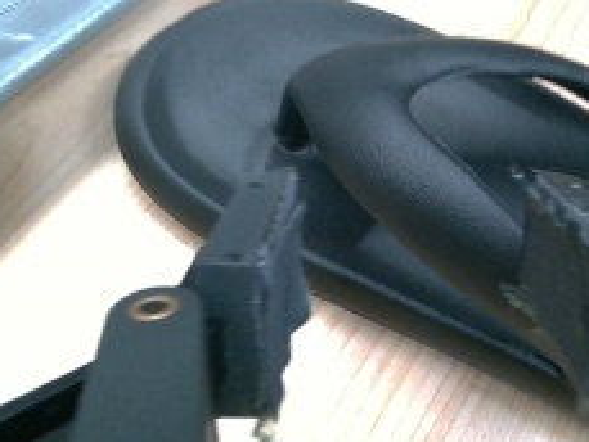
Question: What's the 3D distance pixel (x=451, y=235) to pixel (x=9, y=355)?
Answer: 128 mm.

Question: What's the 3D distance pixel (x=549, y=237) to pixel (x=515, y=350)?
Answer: 84 mm.

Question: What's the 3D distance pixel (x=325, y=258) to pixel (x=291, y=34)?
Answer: 85 mm.

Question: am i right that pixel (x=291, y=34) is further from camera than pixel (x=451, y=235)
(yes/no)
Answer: Yes.

